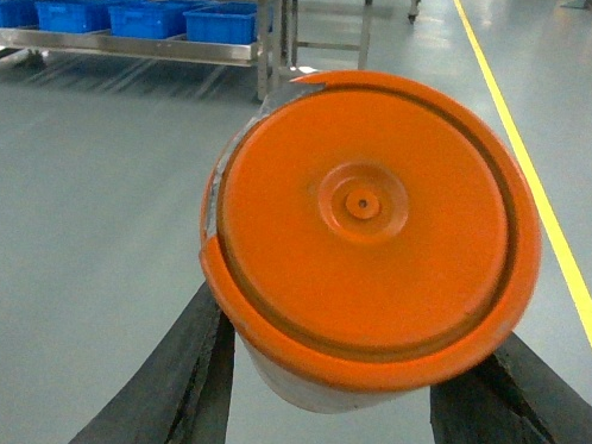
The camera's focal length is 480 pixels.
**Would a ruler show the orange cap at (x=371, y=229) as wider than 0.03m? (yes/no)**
yes

